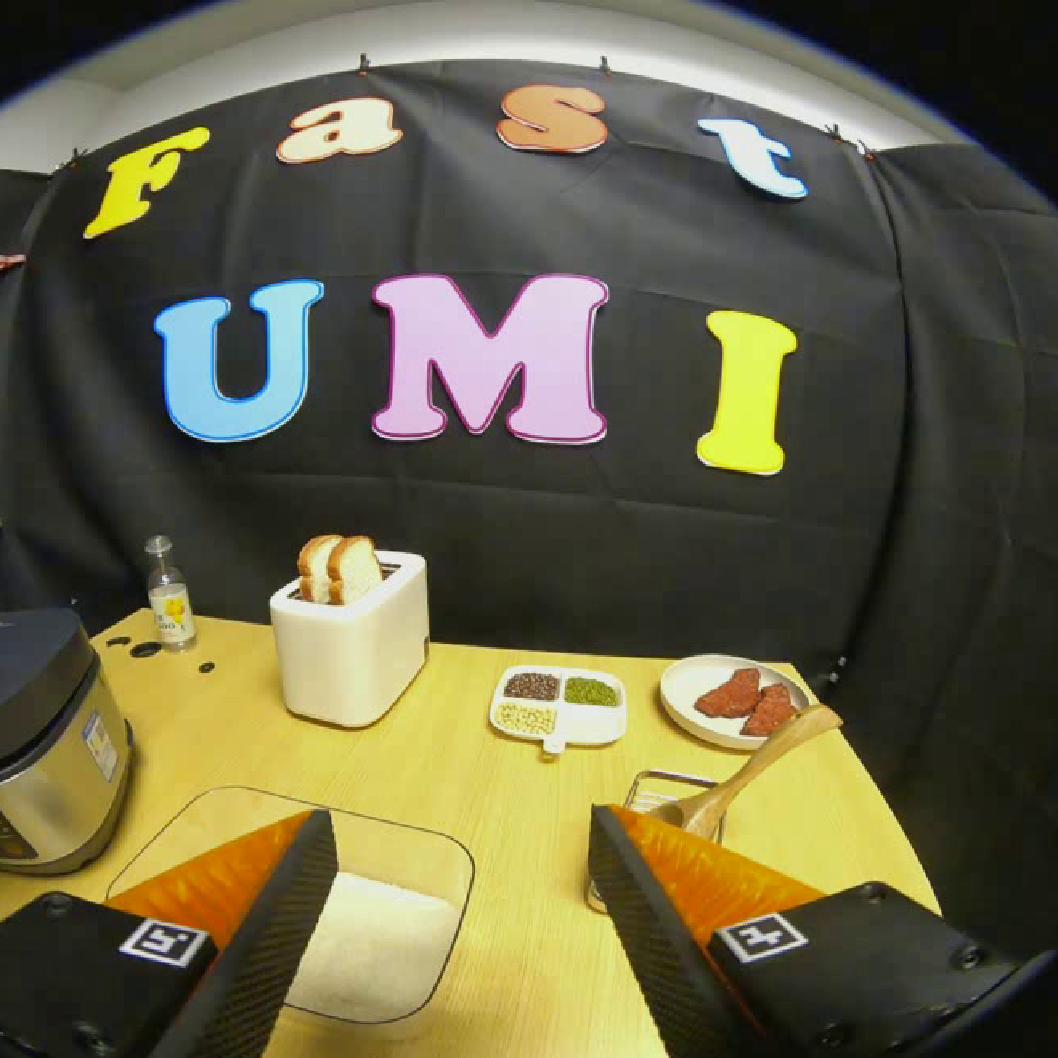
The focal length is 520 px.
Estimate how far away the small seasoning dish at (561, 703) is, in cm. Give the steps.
Physical size ≈ 16.3 cm
Edge pixels: (488, 706), (626, 716)
Size in the image = √((626 − 488)² + (716 − 706)²) = 138 px
Distance from the camera = focal length × physical size / size in the image = 520 × 16.3 / 138 = 61.4 cm
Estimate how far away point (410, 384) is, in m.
0.72
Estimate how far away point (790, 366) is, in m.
0.66
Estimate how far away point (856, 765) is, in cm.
42.5
